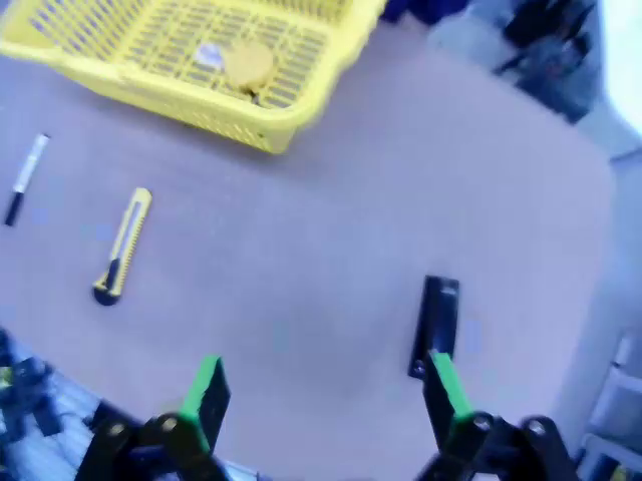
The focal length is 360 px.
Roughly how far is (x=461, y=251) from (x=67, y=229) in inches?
19.12

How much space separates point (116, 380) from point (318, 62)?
45.9cm

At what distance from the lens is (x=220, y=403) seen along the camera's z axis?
12.0 cm

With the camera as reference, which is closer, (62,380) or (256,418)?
(256,418)

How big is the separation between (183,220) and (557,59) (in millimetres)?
1308

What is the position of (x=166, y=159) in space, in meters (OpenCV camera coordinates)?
(-0.182, -0.105, 0.393)

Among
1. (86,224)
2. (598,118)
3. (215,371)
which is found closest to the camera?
(215,371)

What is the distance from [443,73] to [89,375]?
0.59m

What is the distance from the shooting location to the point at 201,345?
0.38 meters

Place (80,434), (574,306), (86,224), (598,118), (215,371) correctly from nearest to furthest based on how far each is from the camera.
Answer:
(215,371)
(86,224)
(574,306)
(80,434)
(598,118)

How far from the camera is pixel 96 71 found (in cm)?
21.0

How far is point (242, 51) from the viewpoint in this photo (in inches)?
14.87

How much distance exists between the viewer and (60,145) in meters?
0.38

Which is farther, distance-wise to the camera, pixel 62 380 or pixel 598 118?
pixel 598 118

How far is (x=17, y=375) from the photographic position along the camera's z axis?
47.7cm

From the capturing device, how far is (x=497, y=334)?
0.41 meters

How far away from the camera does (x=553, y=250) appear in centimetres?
41.9

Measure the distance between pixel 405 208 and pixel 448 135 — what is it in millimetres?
112

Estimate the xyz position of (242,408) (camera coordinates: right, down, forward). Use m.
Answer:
(-0.090, 0.181, 0.382)

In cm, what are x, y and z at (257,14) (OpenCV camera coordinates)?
(-8.4, -30.8, 40.4)

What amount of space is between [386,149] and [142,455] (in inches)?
15.42

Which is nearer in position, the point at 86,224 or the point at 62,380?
the point at 86,224

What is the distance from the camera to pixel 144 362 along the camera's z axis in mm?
378
